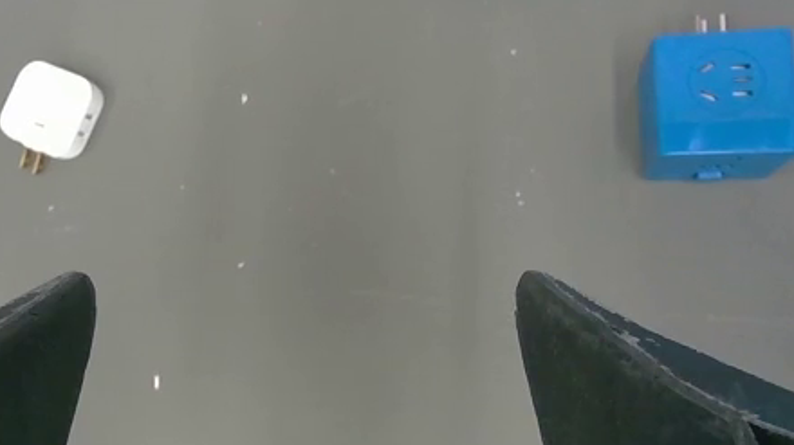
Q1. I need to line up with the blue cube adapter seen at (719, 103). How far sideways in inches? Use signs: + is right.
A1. 7.2

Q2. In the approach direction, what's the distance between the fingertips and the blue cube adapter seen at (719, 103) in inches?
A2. 6.0

